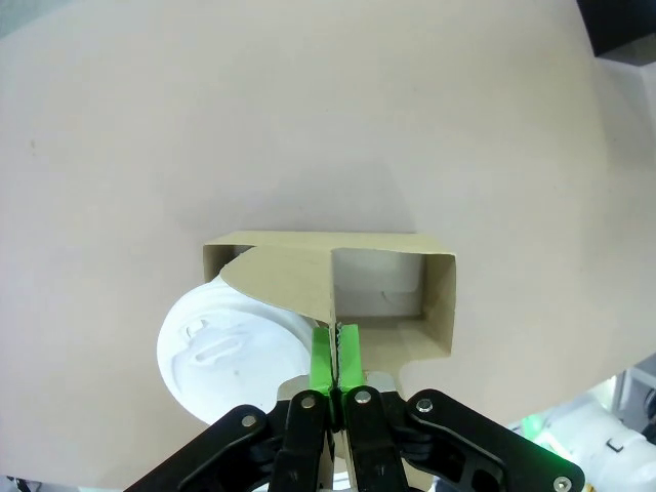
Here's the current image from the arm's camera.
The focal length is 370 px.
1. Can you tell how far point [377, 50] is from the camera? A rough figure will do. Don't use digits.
Thirteen inches
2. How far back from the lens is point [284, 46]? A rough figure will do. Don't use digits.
Thirteen inches
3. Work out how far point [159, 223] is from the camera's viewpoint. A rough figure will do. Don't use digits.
Thirteen inches
